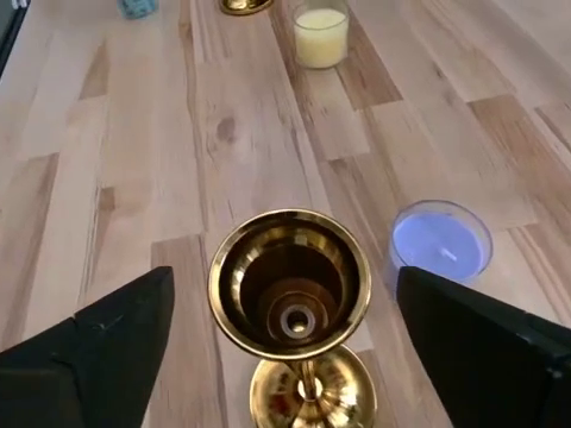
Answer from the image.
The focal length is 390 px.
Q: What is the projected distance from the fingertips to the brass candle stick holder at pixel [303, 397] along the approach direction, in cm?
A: The brass candle stick holder at pixel [303, 397] is 6.2 cm ahead.
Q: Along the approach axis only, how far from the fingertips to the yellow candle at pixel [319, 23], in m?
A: 0.280 m along the approach axis.
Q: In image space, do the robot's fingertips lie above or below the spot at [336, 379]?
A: In the picture, the robot's fingertips are above the spot at [336, 379].
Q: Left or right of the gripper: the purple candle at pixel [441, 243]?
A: For the purple candle at pixel [441, 243], it's right.
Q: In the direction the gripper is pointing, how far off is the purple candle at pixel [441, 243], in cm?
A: 9.8 cm or so.
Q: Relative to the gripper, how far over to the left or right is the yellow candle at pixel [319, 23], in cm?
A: Around 4.5 cm to the right.
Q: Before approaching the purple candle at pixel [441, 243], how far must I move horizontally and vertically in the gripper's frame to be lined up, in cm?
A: In the gripper's own frame, pointing the fingers straight at the purple candle at pixel [441, 243] calls for a shift of 9.3 cm to the right and 3.3 cm down.
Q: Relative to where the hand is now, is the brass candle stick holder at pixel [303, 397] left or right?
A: My answer: right.
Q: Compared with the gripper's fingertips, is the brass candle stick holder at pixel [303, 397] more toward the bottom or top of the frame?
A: The brass candle stick holder at pixel [303, 397] is closer to the bottom edge than the gripper's fingertips.
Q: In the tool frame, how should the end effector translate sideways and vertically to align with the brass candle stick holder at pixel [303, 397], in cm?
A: Aligning the claw with the brass candle stick holder at pixel [303, 397] in the end effector's frame takes 1.5 cm to the right and 10.7 cm down.
